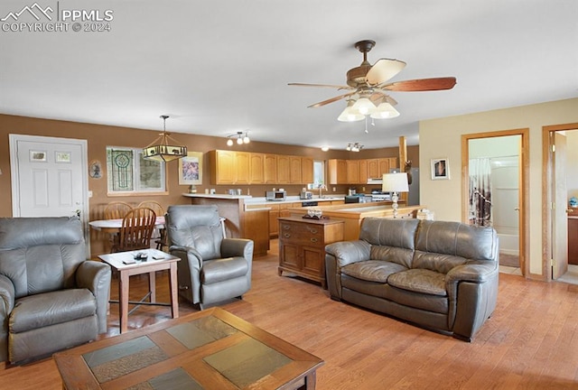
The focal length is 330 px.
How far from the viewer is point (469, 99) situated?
431cm

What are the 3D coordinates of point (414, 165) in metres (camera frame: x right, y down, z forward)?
(3.56, -0.84, 9.27)

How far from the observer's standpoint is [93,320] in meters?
2.63

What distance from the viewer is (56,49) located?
2664 mm

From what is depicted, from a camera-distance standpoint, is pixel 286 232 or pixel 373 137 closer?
pixel 286 232

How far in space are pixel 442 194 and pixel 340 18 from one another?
4.10m

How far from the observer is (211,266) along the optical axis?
343 centimetres

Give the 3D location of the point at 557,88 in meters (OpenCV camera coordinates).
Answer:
(3.15, -1.25, 3.81)

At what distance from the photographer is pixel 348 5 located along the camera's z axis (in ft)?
6.72

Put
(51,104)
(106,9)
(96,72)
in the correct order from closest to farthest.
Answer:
(106,9), (96,72), (51,104)

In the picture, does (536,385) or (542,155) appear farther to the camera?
(542,155)

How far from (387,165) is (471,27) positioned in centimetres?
721

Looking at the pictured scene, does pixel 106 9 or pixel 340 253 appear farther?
pixel 340 253

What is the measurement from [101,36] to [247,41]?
1093 millimetres

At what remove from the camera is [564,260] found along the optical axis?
15.8ft

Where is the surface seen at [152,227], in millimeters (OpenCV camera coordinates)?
(-1860, 436, 4422)

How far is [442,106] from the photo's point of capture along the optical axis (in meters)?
4.66

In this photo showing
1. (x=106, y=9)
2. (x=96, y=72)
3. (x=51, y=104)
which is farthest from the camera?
(x=51, y=104)

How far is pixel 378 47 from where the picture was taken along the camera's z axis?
269 centimetres

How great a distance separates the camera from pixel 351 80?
2.59 metres

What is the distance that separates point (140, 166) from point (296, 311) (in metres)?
4.63

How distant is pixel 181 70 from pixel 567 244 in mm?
6112

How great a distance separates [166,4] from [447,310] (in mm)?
3131
